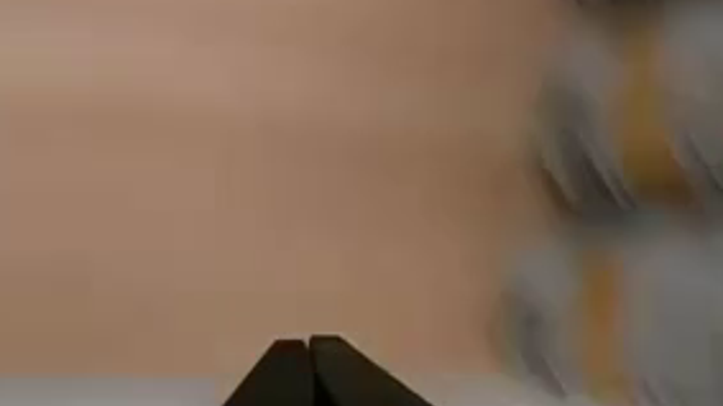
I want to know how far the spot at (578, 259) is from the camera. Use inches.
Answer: About 9.4 inches
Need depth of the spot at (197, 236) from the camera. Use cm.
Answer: About 20.2 centimetres
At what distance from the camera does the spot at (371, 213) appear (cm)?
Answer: About 22.9 centimetres
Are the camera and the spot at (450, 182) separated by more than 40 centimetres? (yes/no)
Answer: No
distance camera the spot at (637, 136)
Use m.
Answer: About 0.228 metres
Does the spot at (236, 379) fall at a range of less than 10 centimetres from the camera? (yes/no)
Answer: No
